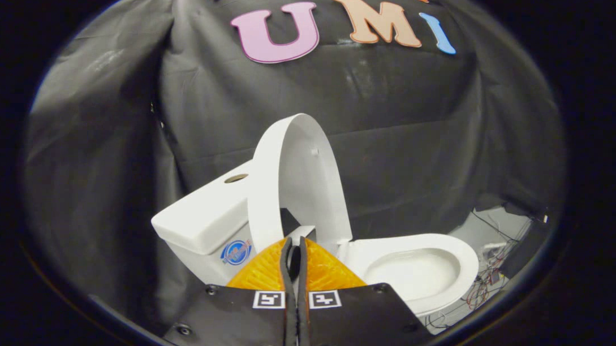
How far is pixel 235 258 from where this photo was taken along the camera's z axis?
0.189 metres

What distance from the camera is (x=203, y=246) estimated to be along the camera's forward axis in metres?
0.154

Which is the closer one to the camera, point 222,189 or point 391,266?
point 222,189

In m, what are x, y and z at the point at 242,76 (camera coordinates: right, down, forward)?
(-0.218, -0.372, 0.517)

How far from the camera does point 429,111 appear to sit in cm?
59.3

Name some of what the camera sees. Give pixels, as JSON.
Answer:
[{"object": "lid", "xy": [300, 184]}]

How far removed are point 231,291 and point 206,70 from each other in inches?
28.28

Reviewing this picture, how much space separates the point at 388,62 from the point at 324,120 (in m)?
0.357

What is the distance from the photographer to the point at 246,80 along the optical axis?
52.4 cm

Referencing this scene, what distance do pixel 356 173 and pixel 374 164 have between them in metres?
0.080

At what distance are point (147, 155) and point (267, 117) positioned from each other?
0.421 metres

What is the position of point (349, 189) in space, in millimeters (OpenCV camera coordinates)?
(152, 71, 668)

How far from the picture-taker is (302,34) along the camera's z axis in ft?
1.488

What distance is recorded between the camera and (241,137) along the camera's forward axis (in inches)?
22.81

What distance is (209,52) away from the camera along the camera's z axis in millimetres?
465

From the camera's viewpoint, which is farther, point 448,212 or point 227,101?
point 448,212

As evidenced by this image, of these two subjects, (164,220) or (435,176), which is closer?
(164,220)

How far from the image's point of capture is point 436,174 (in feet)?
2.242
